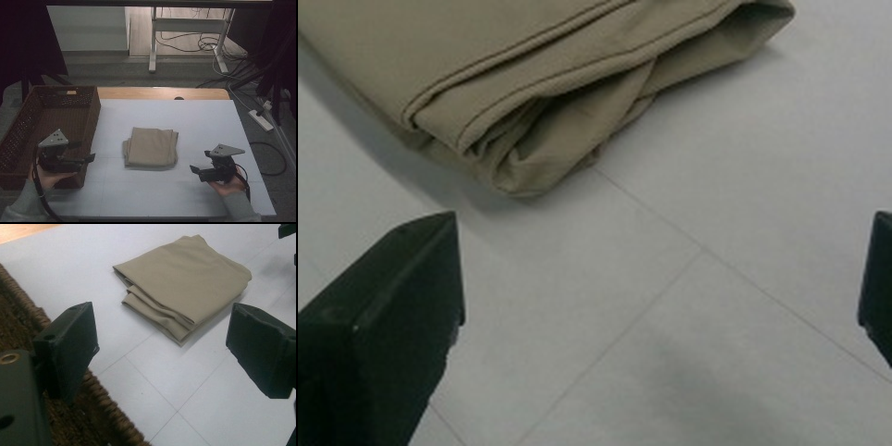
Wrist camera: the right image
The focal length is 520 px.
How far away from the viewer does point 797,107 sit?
20.4cm

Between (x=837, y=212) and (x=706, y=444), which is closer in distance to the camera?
(x=706, y=444)

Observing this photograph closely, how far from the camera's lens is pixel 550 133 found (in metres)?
0.176

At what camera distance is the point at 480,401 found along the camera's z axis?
151 mm

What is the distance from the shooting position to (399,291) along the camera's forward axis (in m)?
0.072

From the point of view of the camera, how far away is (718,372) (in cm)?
15.0

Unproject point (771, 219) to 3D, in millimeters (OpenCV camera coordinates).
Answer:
(61, -1, 177)

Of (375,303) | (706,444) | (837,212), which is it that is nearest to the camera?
(375,303)

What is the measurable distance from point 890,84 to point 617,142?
0.116 m

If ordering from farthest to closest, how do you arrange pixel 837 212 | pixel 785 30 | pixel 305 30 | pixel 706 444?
pixel 785 30 → pixel 305 30 → pixel 837 212 → pixel 706 444

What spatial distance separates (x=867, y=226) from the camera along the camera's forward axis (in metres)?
0.172

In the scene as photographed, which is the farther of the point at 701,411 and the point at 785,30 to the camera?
the point at 785,30

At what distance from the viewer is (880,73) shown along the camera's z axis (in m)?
0.211

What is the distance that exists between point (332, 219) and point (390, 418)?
13.9cm

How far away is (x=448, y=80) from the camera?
16.7 cm

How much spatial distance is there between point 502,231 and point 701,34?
10.8cm

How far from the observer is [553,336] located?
0.160 meters

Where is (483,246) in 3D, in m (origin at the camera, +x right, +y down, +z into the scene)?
(-0.038, 0.008, 0.179)

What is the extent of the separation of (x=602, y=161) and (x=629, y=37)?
45 mm

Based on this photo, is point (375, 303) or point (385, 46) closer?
point (375, 303)

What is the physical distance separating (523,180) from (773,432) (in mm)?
105

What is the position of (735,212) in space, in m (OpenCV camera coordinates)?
(0.049, -0.004, 0.179)
